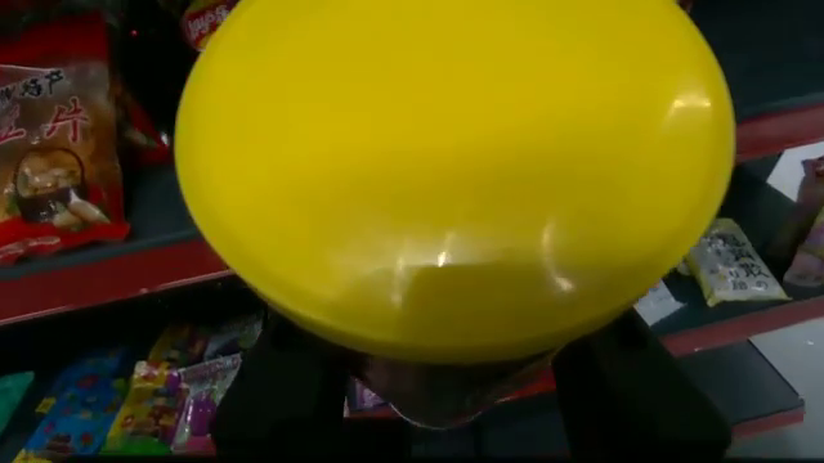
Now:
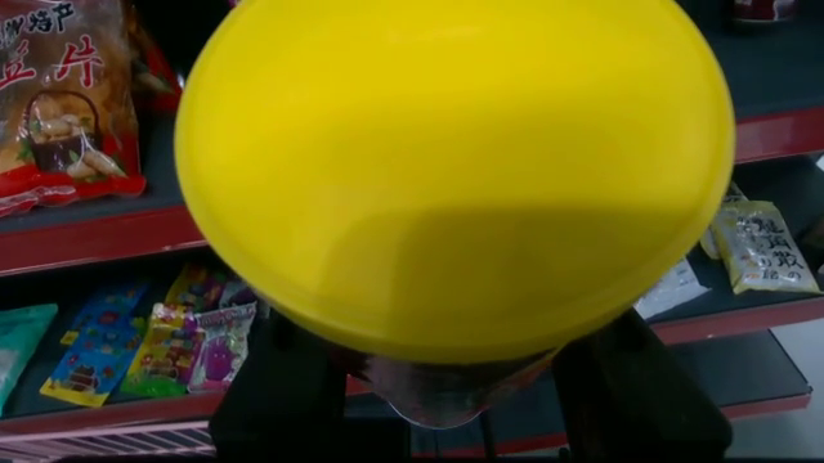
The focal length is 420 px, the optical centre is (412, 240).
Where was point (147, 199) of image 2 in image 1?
[131, 243]
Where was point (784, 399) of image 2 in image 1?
[777, 415]
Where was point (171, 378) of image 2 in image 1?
[154, 438]
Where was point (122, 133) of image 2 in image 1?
[107, 183]
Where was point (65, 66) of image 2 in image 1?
[54, 125]
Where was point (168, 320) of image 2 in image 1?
[150, 378]
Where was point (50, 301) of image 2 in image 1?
[27, 369]
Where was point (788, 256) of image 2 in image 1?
[753, 267]
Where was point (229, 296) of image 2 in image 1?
[215, 348]
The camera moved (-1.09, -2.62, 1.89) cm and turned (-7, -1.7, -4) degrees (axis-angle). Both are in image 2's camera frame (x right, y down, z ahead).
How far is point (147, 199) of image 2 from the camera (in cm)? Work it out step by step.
In image 1: (131, 243)
Lens distortion: small
Corrected for the turn = (131, 243) rotated by (7, 1.7, 4) degrees = (148, 173)
Shift in y = 173 - 199 = -26 px
Pixels from centre = 173 - 240 = -67 px
Depth = (focal length * move down - pixels from centre * move ahead) / shift = (420 * (-2.62) - (-67) * 1.89) / (-26) = (-1100.4 - (-126.63)) / (-26) = -973.77 / (-26) = 37.5 cm
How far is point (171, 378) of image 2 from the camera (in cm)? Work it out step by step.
In image 1: (154, 438)
Lens distortion: small
Corrected for the turn = (154, 438) rotated by (7, 1.7, 4) degrees = (171, 359)
Shift in y = 359 - 378 = -19 px
Pixels from centre = 359 - 240 = 119 px
Depth = (focal length * move down - pixels from centre * move ahead) / shift = (420 * (-2.62) - 119 * 1.89) / (-19) = (-1100.4 - 224.91) / (-19) = -1325.31 / (-19) = 69.8 cm
